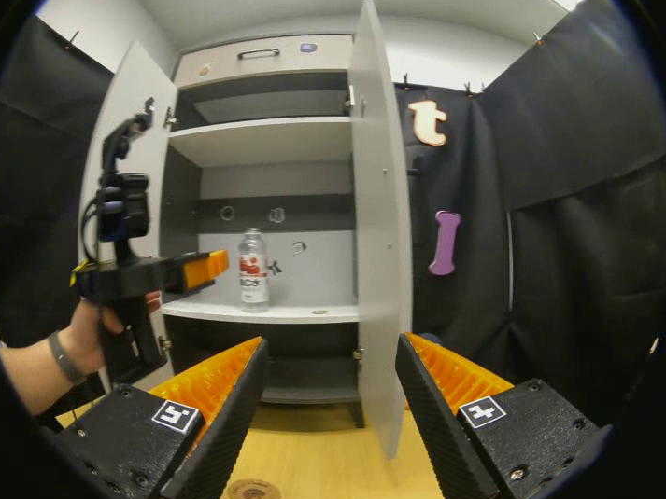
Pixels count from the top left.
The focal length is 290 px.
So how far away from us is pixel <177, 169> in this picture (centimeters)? 69.1 cm.
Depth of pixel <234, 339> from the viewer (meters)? It's roughly 0.829 m from the lens.
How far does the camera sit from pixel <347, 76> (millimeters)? It's 585 mm away.
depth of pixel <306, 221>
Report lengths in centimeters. Depth: 87.3 cm.
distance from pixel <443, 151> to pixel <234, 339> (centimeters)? Around 120.4 cm, point to point.
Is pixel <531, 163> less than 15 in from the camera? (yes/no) No.
